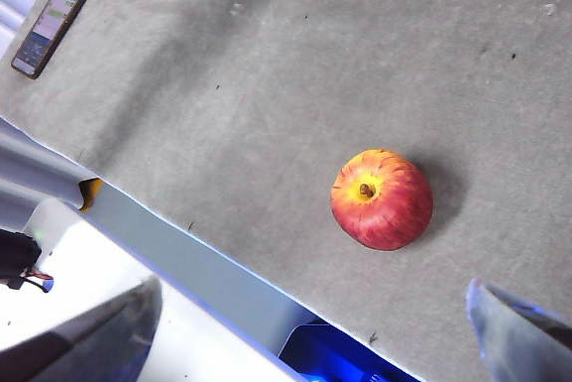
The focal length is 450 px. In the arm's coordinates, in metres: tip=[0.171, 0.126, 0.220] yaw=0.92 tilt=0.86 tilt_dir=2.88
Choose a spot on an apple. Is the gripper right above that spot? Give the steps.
Apple: pixel (382, 199)
Going straight down, the gripper lands at: (436, 354)
Error right in the image ≈ -0.016 m
Error up in the image ≈ 0.092 m
Image right, in the arm's axes = (cos(yaw), sin(yaw)) = (cos(0.92), sin(0.92)) = (0.606, 0.796)
Image up, in the arm's axes = (-sin(yaw), cos(yaw)) = (-0.796, 0.606)
Move = error right * image right + error up * image up = -0.016 * (0.606, 0.796) + 0.092 * (-0.796, 0.606) = (-0.083, 0.043) m
Goal = tip + move = (0.171, 0.126) + (-0.083, 0.043) = (0.088, 0.169) m
Length of the move = sqrt((-0.083)^2 + 0.043^2) = 0.093 m
Lined up (within 0.02 m)? 0.093 >= 0.02, so no
